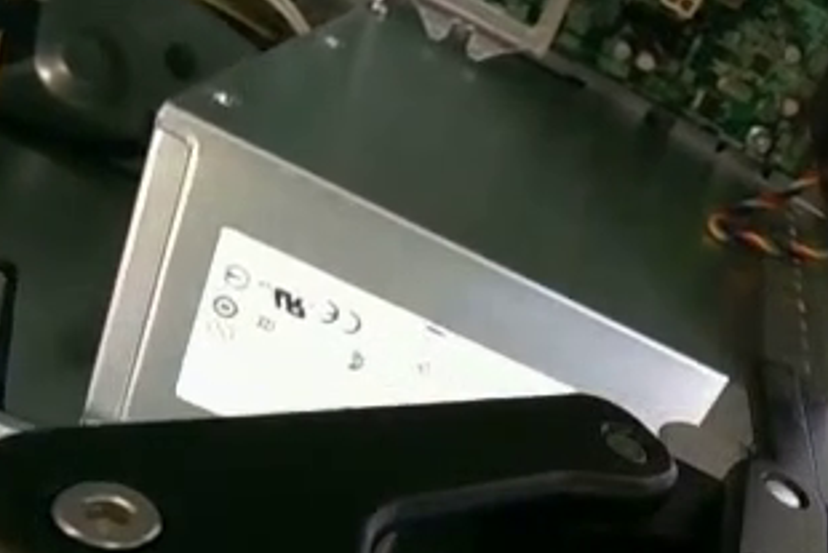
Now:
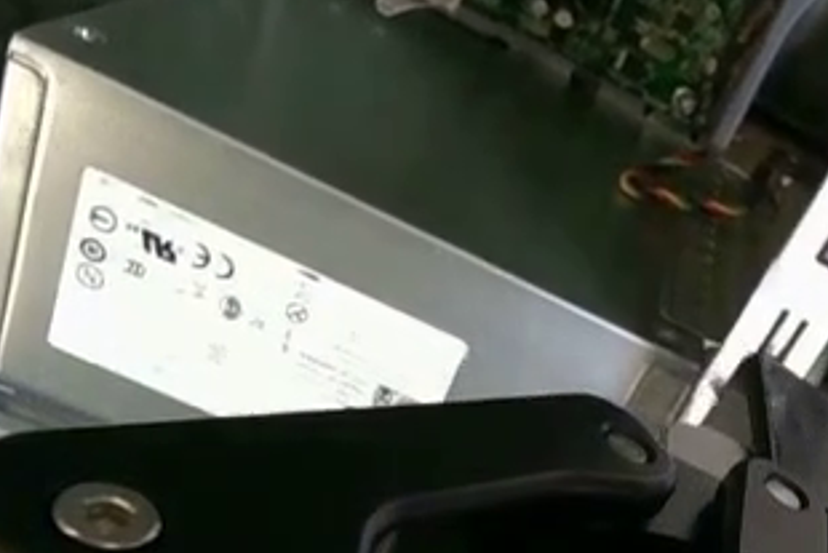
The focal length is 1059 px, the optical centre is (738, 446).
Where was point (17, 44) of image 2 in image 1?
[165, 111]
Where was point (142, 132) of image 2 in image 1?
[279, 194]
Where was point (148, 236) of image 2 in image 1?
[279, 293]
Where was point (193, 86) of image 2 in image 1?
[324, 148]
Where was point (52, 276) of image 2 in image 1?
[183, 331]
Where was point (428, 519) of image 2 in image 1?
on the gripper
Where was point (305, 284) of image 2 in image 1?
[431, 338]
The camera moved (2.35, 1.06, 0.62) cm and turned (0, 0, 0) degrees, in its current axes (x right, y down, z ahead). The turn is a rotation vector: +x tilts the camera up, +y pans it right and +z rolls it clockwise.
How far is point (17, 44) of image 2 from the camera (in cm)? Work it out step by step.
Match in image 1: (165, 111)
Lens distortion: too large to triangulate
Depth ≈ 18.7 cm
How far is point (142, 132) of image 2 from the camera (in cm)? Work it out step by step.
Match in image 1: (279, 194)
Lens distortion: small
Without the rotation = (279, 194) rotated by (0, 0, 0) degrees = (279, 194)
Disparity in x = 279 - 142 = 137 px
Pixels from centre = 279 - 738 = -459 px
Depth = (focal length · move right - pixels from centre · move ahead) / disparity = (1059 · 2.35 - (-459) · 0.62) / 137 = (2488.65 - (-284.58)) / 137 = 2773.23 / 137 = 20.2 cm
